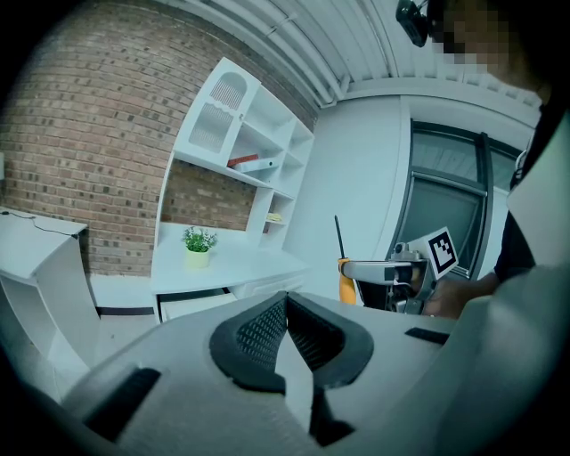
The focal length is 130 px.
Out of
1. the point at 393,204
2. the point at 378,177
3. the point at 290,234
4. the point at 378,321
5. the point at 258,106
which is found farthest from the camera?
the point at 290,234

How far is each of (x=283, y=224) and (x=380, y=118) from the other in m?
1.512

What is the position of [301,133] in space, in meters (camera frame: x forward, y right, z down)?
(1.123, 0.157, -0.871)

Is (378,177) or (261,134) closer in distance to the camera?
(261,134)

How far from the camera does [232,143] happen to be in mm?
681

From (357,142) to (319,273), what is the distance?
141.4 cm

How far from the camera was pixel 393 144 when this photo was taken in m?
0.937

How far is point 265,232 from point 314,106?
5.904 ft

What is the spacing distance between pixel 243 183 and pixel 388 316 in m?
1.247

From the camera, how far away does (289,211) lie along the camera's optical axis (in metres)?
1.239

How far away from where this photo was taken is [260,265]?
0.805 metres

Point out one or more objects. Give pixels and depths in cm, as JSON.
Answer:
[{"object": "screwdriver", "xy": [345, 280], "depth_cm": 19.8}]

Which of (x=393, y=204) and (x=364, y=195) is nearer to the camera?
(x=393, y=204)

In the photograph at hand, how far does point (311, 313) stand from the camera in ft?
0.234

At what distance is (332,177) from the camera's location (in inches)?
51.63

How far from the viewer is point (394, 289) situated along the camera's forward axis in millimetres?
172

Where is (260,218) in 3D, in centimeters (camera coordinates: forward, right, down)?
(107.7, -19.7, -5.4)

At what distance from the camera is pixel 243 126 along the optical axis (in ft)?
2.465
